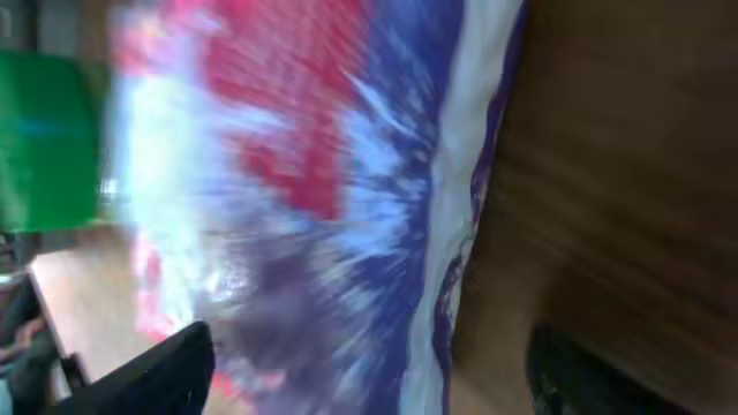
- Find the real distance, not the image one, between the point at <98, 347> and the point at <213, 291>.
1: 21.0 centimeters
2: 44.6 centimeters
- 2
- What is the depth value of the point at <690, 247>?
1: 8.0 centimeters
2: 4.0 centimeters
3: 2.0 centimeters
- 1
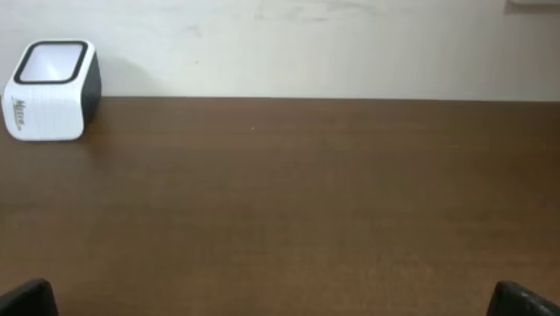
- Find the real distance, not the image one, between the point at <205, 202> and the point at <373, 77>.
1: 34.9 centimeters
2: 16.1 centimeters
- 1
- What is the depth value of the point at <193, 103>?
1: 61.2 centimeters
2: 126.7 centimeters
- 1
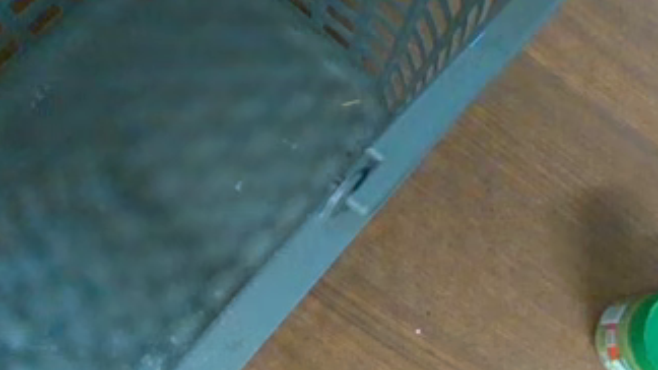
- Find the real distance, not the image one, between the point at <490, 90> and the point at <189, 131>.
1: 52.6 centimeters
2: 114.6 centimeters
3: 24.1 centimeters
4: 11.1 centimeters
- 3
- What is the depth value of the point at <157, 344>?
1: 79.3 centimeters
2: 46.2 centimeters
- 2
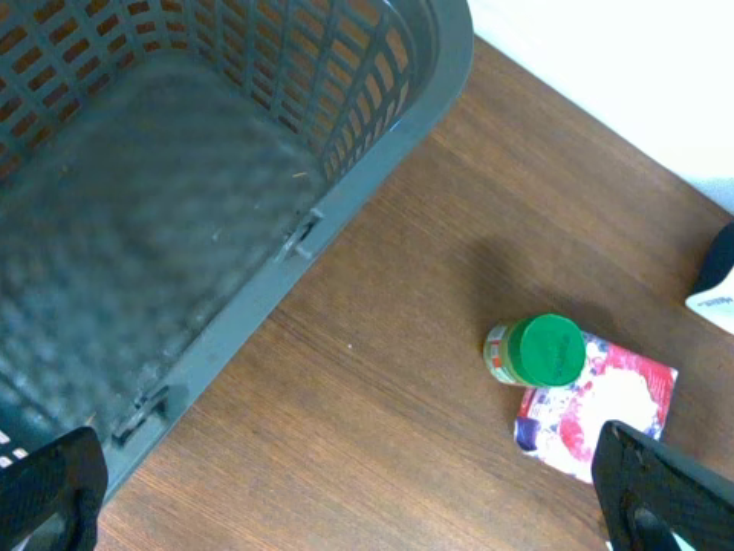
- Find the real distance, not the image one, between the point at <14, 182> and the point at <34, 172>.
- 1.9 centimeters
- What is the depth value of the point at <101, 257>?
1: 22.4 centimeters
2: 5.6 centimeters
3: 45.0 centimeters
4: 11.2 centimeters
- 3
